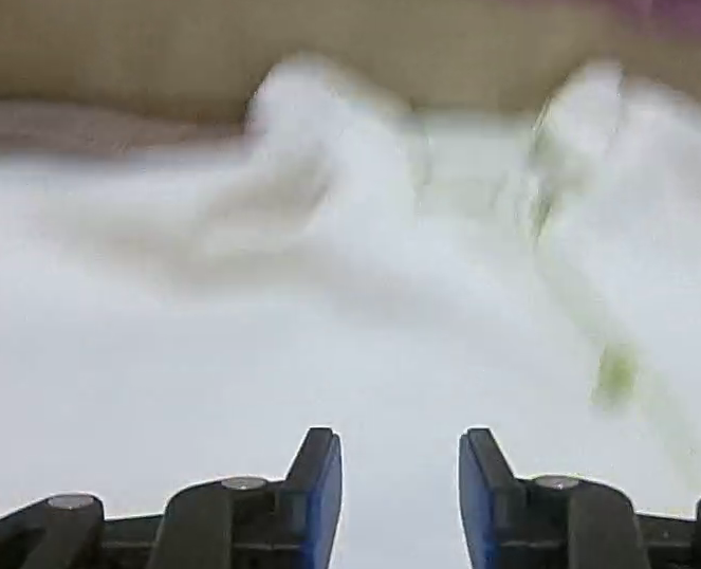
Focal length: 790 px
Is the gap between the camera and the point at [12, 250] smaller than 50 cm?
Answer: Yep
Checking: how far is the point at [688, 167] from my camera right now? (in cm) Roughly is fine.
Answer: 39 cm
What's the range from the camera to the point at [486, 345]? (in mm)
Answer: 310 mm
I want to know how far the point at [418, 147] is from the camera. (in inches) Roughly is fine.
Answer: 15 in
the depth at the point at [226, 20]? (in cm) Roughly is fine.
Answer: 35 cm
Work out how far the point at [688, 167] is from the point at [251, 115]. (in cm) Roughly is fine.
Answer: 23 cm
